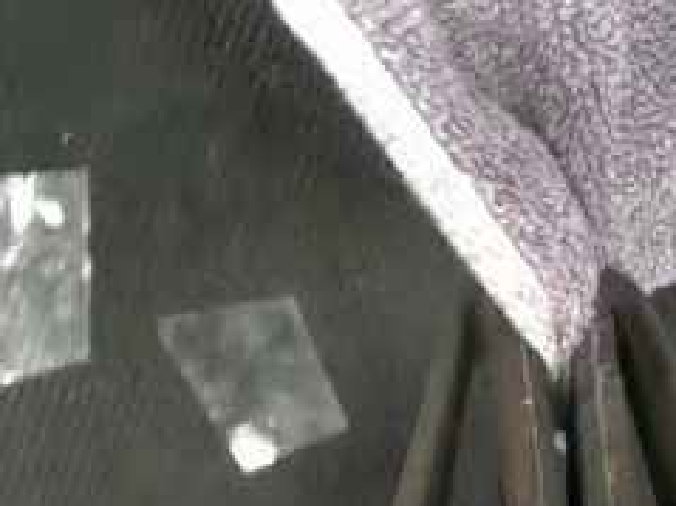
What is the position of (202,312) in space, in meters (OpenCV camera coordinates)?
(-0.020, 0.009, 0.141)

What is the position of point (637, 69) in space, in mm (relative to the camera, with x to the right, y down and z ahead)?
(40, -25, 121)

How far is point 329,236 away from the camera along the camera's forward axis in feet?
0.46

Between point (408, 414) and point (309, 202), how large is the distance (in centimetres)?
3.8

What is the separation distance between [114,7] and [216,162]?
25 mm

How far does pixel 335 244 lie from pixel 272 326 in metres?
0.02

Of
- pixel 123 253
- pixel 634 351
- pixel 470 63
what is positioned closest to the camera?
pixel 634 351

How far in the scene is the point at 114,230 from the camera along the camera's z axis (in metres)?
0.14

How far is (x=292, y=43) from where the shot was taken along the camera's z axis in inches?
5.37

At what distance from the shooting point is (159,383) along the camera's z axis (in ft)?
0.46

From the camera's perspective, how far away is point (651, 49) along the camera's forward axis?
12.1cm

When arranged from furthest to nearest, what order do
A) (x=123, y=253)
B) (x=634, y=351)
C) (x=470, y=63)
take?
(x=123, y=253) > (x=470, y=63) > (x=634, y=351)

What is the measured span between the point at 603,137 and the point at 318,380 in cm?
5.8

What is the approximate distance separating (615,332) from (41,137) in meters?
0.08

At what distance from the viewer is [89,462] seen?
0.14m

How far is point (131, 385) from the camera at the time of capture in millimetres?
141

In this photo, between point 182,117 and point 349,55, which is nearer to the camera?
point 349,55

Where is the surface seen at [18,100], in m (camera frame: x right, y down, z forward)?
(-0.043, -0.021, 0.133)

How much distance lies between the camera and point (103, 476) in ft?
0.47

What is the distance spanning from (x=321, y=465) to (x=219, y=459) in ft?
0.05

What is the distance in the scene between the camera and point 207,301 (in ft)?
0.46

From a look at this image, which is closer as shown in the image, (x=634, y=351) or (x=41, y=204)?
(x=634, y=351)
